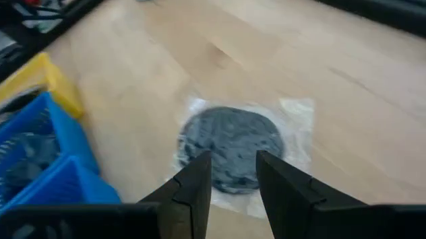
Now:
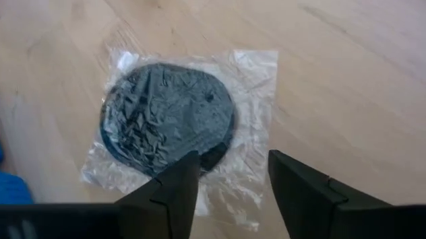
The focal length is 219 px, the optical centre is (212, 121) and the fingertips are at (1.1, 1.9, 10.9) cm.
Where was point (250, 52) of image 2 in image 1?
[292, 100]
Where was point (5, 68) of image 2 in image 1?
[101, 109]
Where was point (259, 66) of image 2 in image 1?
[300, 111]
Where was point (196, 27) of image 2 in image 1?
[249, 82]
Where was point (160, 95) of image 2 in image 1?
[226, 130]
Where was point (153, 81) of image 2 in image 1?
[220, 120]
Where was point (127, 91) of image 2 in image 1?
[200, 126]
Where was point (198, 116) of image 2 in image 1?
[255, 145]
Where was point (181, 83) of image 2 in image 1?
[242, 121]
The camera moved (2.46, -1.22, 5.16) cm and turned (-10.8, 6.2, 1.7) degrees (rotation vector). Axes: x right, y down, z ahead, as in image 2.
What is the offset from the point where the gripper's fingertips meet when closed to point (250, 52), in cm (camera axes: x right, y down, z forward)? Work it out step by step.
Match in image 1: (292, 100)
Lens distortion: small
Without the rotation = (292, 100) rotated by (10.8, -6.2, -1.7) degrees = (267, 56)
Parallax in x = 267 - 250 = 17 px
Pixels from centre = 267 - 212 = 55 px
Depth = (focal length * move right - pixels from centre * move ahead) / parallax = (219 * 2.46 - 55 * 5.16) / 17 = (538.74 - 283.8) / 17 = 254.94 / 17 = 15.0 cm
Right of the camera = (x - centre x) * depth / focal length = (250 - 212) * 15.0 / 219 = 2.6 cm
Down from the camera = (y - centre y) * depth / focal length = (52 - 121) * 15.0 / 219 = -4.7 cm
Offset = (right, down, depth) - fingertips = (2.6, -4.7, 15.0) - (1.1, 1.9, 10.9) = (1.5, -6.6, 4.1) cm
Between the fingers? no
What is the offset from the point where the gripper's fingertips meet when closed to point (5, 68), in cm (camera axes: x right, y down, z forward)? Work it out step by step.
Match in image 1: (101, 109)
Lens distortion: small
Without the rotation = (101, 109) rotated by (10.8, -6.2, -1.7) degrees = (65, 68)
Parallax in x = 65 - 5 = 60 px
Pixels from centre = 65 - 212 = -147 px
Depth = (focal length * move right - pixels from centre * move ahead) / parallax = (219 * 2.46 - (-147) * 5.16) / 60 = (538.74 - (-758.52)) / 60 = 1297.26 / 60 = 21.6 cm
Right of the camera ≈ -20.7 cm
Down from the camera ≈ -5.4 cm
Offset = (right, down, depth) - fingertips = (-20.7, -5.4, 21.6) - (1.1, 1.9, 10.9) = (-21.8, -7.3, 10.7) cm
Between the fingers? no
